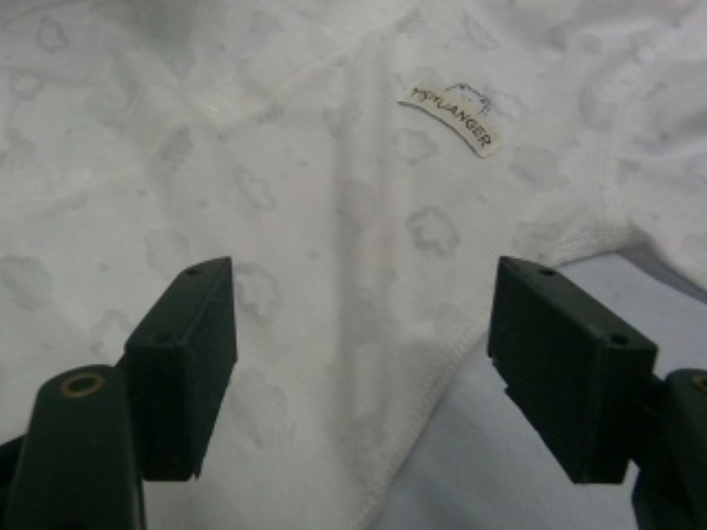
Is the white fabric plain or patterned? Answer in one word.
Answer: Patterned
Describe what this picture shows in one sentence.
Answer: A dark two-fingered gripper is open above a thin white garment with a faint printed pattern and a small curved label, lying on a pale surface.
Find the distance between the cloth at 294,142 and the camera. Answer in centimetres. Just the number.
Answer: 17.0
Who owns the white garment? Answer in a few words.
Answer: Can't tell from the photo.
